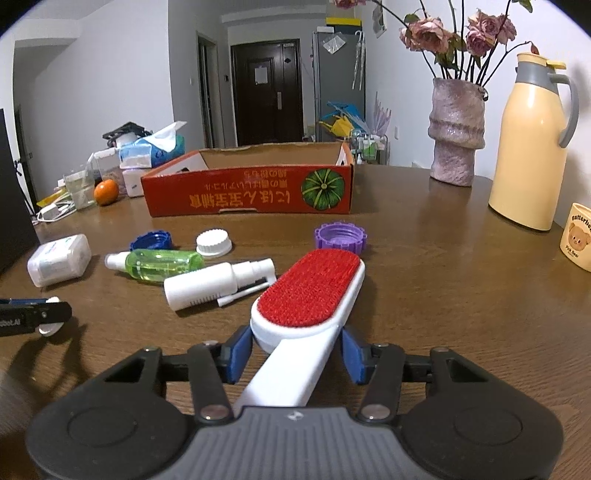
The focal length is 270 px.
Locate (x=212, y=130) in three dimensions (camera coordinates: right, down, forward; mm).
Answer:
(-1216, -1978, 3529)

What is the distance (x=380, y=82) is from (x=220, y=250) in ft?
7.795

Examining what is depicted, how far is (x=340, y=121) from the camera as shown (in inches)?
93.65

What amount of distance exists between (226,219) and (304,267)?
0.230 meters

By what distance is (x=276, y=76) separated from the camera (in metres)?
3.794

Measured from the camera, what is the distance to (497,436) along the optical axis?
0.038 metres

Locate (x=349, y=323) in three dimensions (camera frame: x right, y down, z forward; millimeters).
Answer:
(41, 43, 204)

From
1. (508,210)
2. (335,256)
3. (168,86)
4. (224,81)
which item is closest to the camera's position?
(335,256)

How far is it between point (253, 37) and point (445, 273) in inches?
196.40

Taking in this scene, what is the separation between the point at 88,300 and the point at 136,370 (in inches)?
9.11

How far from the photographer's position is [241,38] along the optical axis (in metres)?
3.342

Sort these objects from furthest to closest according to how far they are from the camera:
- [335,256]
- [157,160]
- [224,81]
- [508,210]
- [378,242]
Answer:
[224,81] > [157,160] > [508,210] > [378,242] > [335,256]

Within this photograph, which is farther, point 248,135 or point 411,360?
point 248,135

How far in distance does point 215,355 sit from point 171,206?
361 millimetres

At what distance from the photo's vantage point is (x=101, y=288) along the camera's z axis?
0.251 meters

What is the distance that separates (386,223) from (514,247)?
19.3 cm

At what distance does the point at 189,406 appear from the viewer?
0.146 m

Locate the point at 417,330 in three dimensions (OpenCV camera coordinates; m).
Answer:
(0.093, 0.049, 0.193)

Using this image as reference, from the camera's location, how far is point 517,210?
0.344 m

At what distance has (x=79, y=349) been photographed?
0.177m

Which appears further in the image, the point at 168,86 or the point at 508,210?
the point at 168,86

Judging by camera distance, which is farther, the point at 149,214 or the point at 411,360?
the point at 149,214

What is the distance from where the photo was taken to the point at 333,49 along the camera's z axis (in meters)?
2.229
